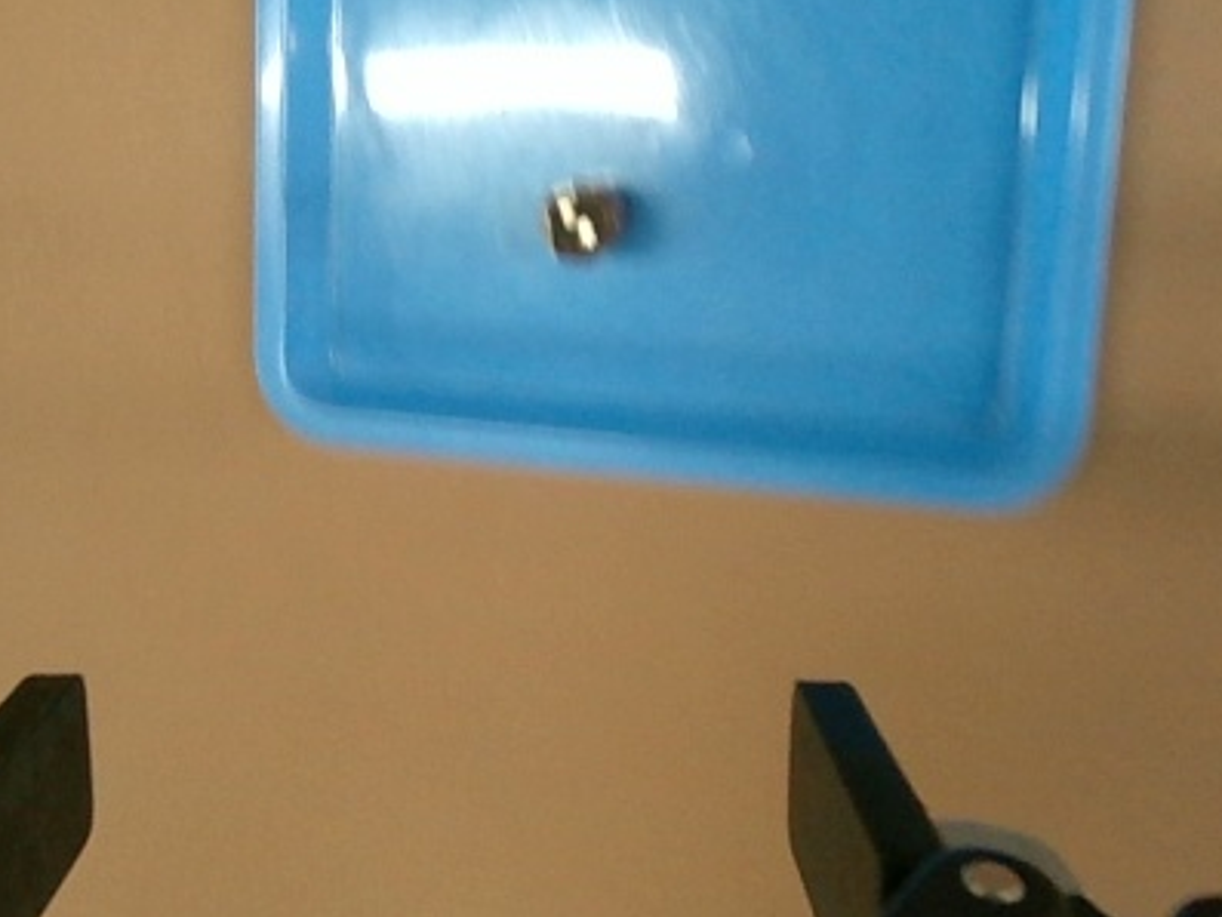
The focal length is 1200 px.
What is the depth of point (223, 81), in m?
0.53
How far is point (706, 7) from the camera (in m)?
0.48
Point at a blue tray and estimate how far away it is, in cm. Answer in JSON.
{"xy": [807, 23], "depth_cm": 47.1}
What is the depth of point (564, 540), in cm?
52.5
